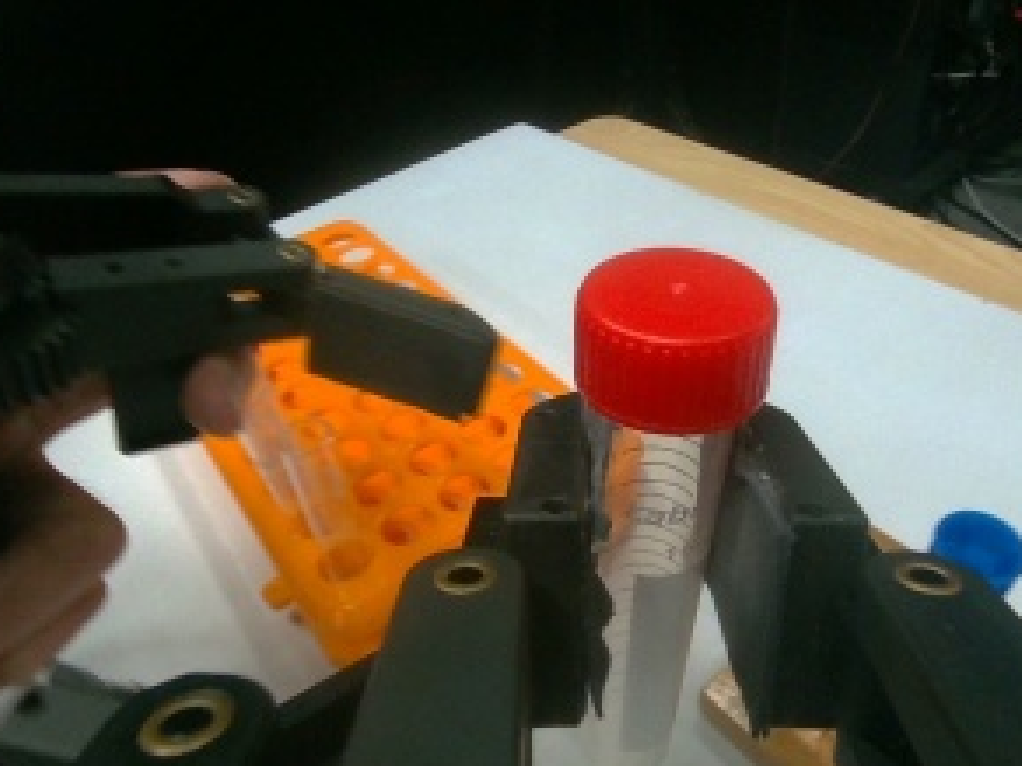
From the image, the width of the red cap is estimated at 1.7 centimeters.
From the lens, the red cap is about 6.7 centimeters away.
